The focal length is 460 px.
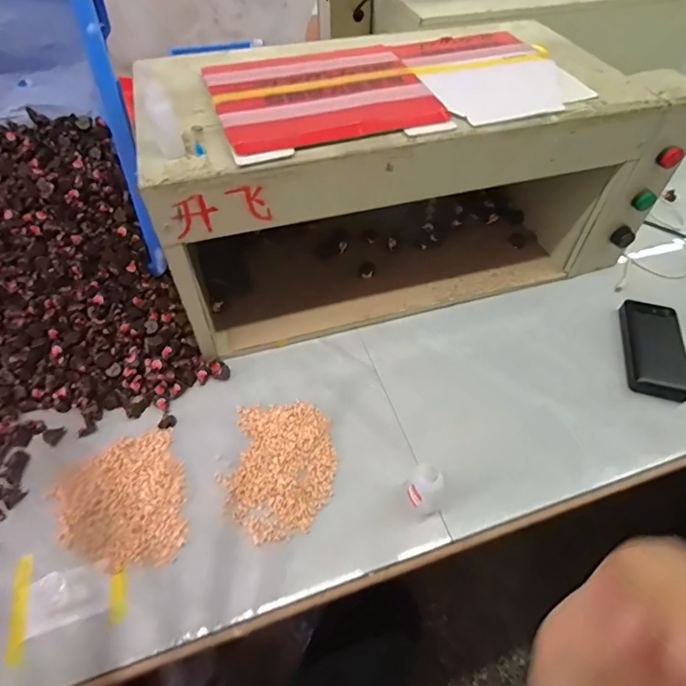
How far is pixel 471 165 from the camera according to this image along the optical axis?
50.3cm

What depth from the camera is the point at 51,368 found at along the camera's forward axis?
59.1 centimetres

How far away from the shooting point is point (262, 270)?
72.8 centimetres

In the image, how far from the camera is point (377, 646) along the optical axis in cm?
64.6

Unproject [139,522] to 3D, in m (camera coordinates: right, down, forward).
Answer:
(-0.219, 0.192, 0.509)

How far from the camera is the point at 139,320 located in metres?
0.628

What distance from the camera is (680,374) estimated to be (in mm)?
609

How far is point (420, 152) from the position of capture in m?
0.481

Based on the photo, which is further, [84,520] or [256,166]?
[84,520]

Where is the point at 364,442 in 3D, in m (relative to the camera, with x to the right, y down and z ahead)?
(0.027, 0.122, 0.577)

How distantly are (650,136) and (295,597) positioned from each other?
666 millimetres

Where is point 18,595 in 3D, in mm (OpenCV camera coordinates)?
(-314, 244, 464)

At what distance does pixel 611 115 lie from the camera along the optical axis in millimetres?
512

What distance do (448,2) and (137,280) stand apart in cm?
66.5

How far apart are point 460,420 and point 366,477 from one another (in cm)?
13.9

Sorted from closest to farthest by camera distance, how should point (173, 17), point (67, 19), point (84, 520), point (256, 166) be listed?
point (256, 166) < point (84, 520) < point (67, 19) < point (173, 17)

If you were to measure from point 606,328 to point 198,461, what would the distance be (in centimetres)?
59.1

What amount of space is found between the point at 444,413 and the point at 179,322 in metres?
0.375

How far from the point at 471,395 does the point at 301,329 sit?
9.83 inches

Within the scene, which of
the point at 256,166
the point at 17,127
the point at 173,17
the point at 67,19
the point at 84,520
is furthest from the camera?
the point at 173,17

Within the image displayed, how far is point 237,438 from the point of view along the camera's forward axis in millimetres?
574

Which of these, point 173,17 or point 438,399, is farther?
point 173,17
